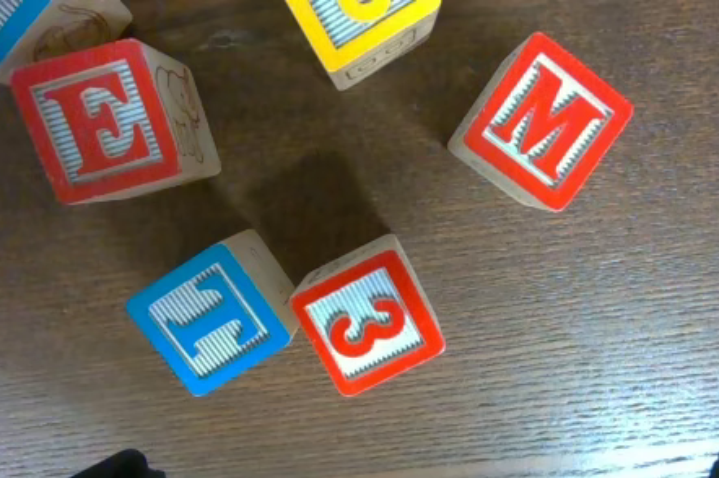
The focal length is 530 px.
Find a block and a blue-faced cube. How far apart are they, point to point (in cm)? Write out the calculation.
Block: pixel (544, 122), depth ~ 12.3 cm
Blue-faced cube: pixel (2, 34), depth ~ 11.3 cm
Difference across the image ~ 12.0 cm
Depth difference = 12.3 - 11.3 = 1.0 cm
Straight-line distance = sqrt(difference across the image**2 + depth difference**2) = sqrt(12.0**2 + 1.0**2) = 12.0 cm
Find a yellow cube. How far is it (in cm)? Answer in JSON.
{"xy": [360, 31], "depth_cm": 11.7}
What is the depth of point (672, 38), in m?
0.149
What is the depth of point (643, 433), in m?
0.178
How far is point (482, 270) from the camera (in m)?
0.162
